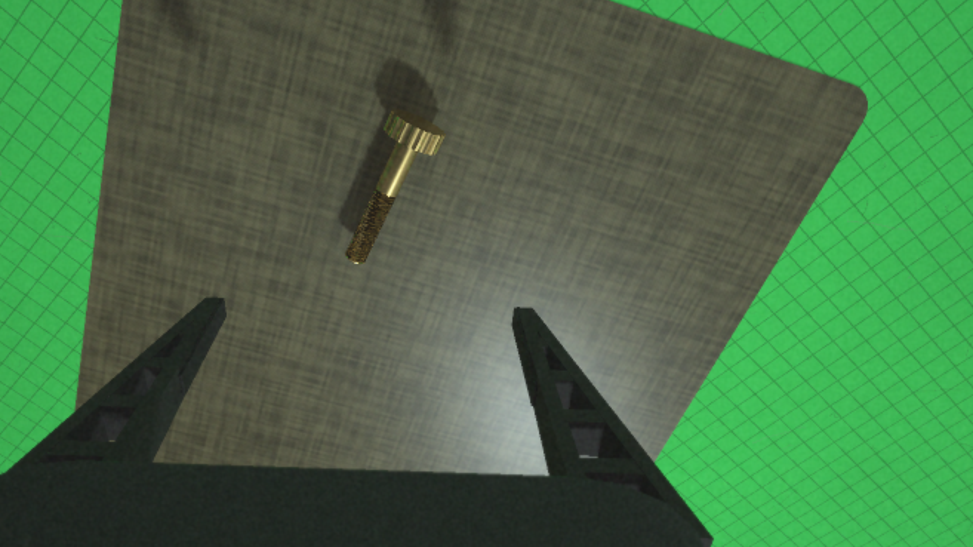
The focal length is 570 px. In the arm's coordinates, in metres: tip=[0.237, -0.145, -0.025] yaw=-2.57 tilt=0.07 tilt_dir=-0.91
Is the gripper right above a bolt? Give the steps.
Bolt: pixel (409, 141)
Going straight down, the gripper lands at: (384, 219)
Offset right in the picture ≈ 0.008 m
Offset up in the picture ≈ 0.034 m
Picture right, in the arm's axes = (cos(yaw), sin(yaw)) = (cos(-2.57), sin(-2.57)) = (-0.841, -0.541)
Picture up, in the arm's axes = (-sin(yaw), cos(yaw)) = (0.541, -0.841)
Move = offset right × picture right + offset up × picture up = 0.008 × (-0.841, -0.541) + 0.034 × (0.541, -0.841) = (0.012, -0.033) m
Goal = tip + move = (0.237, -0.145) + (0.012, -0.033) = (0.249, -0.178) m
Length of the move = √(0.012² + (-0.033)²) = 0.035 m
Lined up (within 0.02 m)? 0.035 ≥ 0.02, so no
